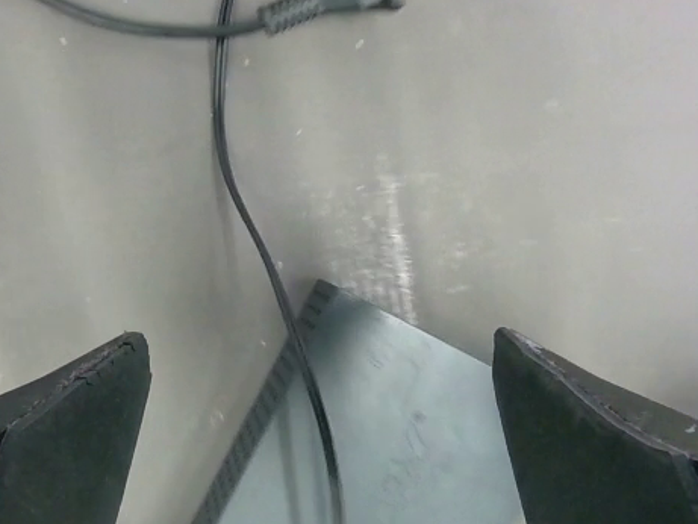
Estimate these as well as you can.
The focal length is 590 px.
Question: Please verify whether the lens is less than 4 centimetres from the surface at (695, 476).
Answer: Nope.

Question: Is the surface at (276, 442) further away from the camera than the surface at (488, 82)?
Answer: Nope.

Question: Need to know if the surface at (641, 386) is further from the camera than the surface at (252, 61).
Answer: Yep.

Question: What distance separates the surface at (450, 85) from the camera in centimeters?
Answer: 21.2

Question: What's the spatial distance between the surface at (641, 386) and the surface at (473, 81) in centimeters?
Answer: 14.3

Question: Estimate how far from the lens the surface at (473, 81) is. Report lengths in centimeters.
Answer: 21.4

